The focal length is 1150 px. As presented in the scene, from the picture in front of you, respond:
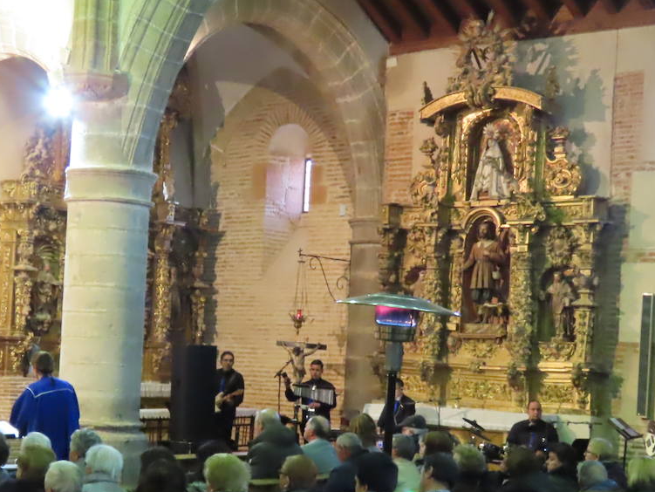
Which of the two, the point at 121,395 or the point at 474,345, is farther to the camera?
the point at 474,345

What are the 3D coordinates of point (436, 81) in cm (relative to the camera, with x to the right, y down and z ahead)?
(151, -230, 1644)

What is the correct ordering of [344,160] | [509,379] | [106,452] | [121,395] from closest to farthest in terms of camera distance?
[106,452], [121,395], [509,379], [344,160]

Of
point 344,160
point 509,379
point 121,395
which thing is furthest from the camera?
point 344,160

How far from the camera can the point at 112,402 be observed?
1165cm

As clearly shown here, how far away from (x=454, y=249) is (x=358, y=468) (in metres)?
9.63

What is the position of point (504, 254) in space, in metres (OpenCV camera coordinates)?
(2.29, 0.11, 15.22)

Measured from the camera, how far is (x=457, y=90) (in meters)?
15.6

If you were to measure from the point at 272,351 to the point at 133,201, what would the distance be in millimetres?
7460

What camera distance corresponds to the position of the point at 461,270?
1556 cm

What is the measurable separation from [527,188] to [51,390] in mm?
7455

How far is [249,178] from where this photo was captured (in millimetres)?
19284

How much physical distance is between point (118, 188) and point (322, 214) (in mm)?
7534

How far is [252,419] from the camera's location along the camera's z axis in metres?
17.3

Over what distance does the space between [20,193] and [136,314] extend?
5119 millimetres

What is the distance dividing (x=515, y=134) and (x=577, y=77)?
1.05 m

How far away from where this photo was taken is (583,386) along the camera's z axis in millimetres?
14344

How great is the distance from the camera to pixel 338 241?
61.4ft

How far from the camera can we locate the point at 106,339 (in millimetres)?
11717

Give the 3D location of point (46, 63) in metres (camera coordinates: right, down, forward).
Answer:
(-3.20, -2.09, 13.05)

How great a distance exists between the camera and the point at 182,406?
13442 millimetres

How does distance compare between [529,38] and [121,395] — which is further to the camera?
[529,38]

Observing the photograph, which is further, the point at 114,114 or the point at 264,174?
the point at 264,174
